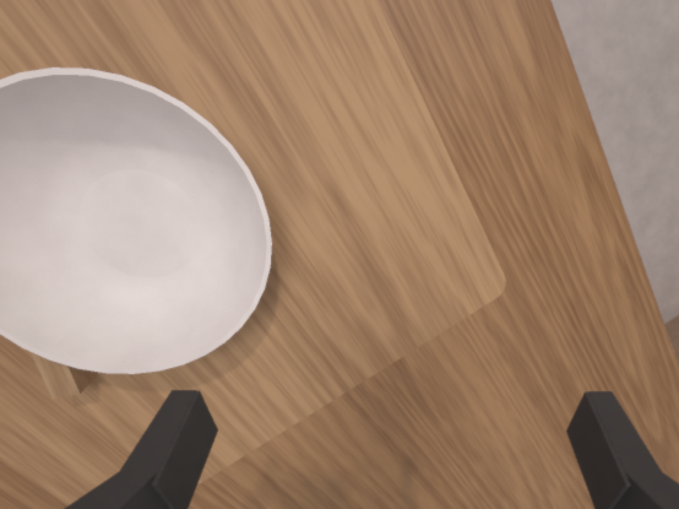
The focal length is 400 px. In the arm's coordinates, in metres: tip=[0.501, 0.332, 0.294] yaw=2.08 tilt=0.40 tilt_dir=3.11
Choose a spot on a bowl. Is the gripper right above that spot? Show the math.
Bowl: pixel (104, 222)
Spot straight below the gripper: (333, 247)
Offset right in the image ≈ -0.146 m
Offset up in the image ≈ 0.023 m
Image right, in the arm's axes = (cos(yaw), sin(yaw)) = (cos(2.08), sin(2.08)) = (-0.487, 0.873)
Image up, in the arm's axes = (-sin(yaw), cos(yaw)) = (-0.873, -0.487)
Move = offset right × image right + offset up × image up = -0.146 × (-0.487, 0.873) + 0.023 × (-0.873, -0.487) = (0.051, -0.139) m
Goal = tip + move = (0.501, 0.332) + (0.051, -0.139) = (0.552, 0.193) m
Length of the move = √(0.051² + (-0.139)²) = 0.148 m
Lined up (within 0.02 m)? 0.148 ≥ 0.02, so no
